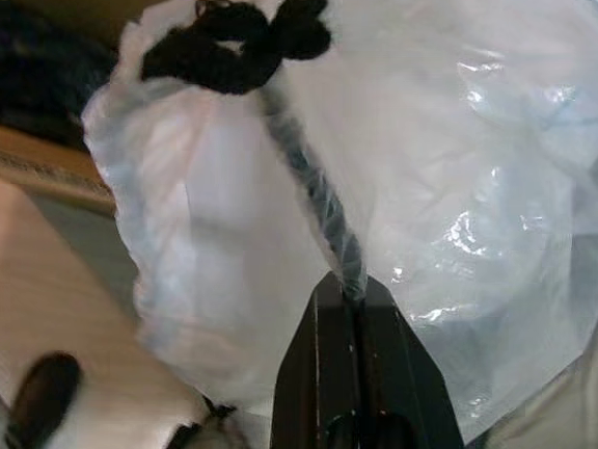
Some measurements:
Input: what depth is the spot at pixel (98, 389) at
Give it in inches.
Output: That's 23.2 in.
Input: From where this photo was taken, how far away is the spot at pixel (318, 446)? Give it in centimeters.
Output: I'd estimate 6.2 cm.
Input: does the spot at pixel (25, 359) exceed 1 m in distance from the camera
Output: no
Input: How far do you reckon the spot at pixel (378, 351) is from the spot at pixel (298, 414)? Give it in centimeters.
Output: Approximately 1.8 cm.
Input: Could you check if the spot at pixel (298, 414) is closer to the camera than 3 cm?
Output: no
